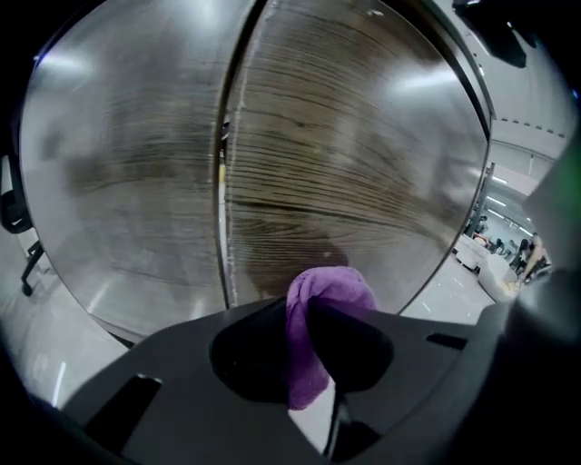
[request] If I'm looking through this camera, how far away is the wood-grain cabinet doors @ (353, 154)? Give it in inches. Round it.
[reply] 3in
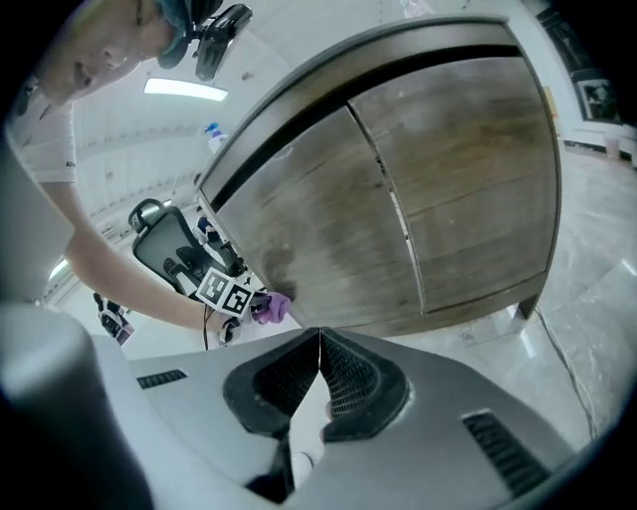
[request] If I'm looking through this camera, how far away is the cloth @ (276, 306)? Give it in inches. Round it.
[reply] 16in
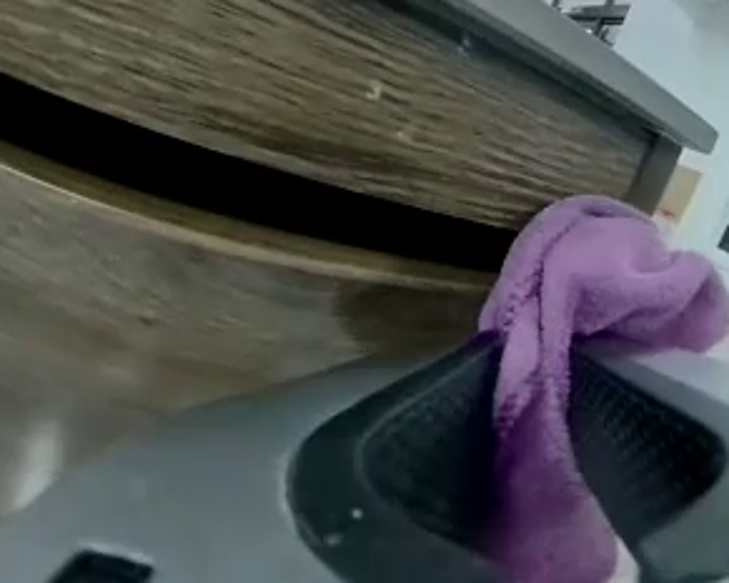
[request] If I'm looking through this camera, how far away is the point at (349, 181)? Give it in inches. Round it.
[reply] 4in
